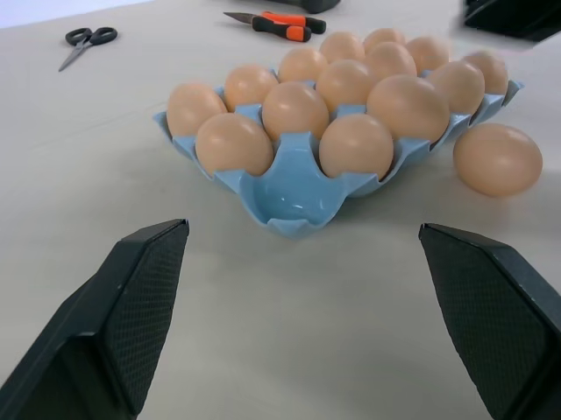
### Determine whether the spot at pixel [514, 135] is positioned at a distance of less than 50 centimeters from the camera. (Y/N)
Y

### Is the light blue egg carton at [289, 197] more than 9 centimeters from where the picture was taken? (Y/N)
Y

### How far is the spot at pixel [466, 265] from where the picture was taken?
~7.8 centimeters

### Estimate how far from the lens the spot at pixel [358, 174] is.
~18.2 centimeters

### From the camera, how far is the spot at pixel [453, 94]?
~22.1 centimeters

